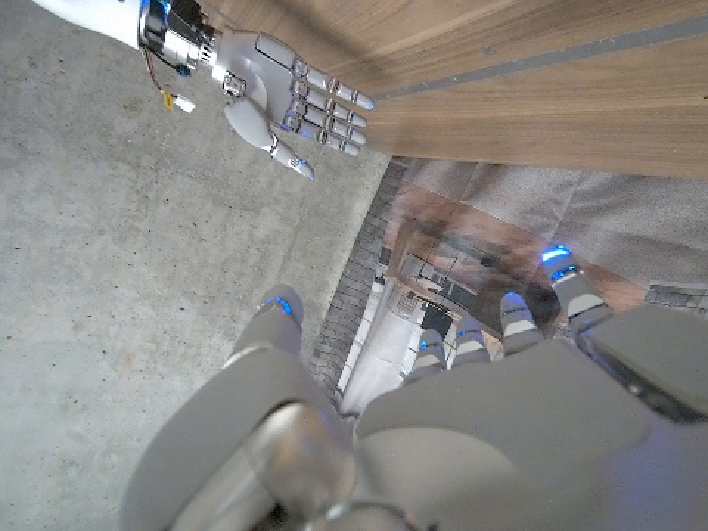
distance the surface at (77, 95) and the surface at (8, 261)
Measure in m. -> 0.333 m
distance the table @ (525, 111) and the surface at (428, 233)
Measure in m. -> 0.375 m
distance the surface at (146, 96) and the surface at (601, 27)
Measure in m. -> 0.816 m
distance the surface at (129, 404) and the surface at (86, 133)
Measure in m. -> 0.597 m
